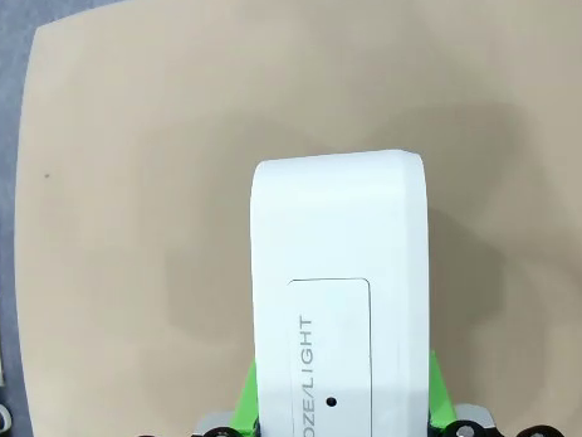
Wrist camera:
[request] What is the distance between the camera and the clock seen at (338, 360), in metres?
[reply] 0.111 m.
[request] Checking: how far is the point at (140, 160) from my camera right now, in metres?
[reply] 0.202 m.
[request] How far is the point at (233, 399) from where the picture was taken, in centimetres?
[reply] 18.9 cm.
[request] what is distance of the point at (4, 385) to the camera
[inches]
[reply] 44.3 in.
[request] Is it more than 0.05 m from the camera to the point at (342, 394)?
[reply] Yes.
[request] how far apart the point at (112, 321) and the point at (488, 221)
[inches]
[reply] 6.9 in.
